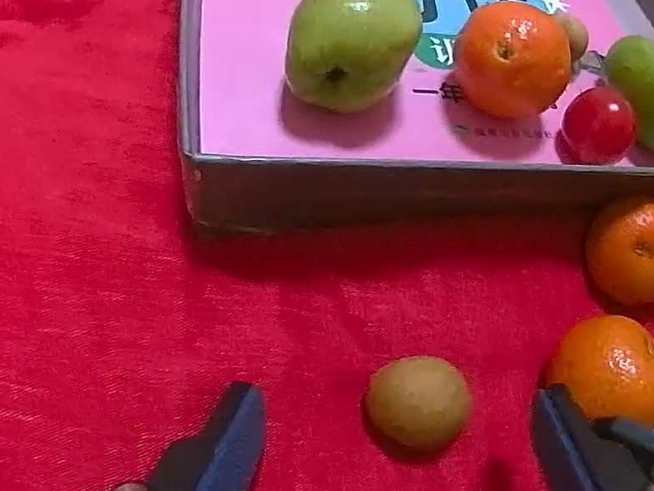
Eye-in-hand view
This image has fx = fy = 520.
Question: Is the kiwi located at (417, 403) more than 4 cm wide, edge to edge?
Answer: No.

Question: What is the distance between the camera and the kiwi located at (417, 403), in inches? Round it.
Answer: 5

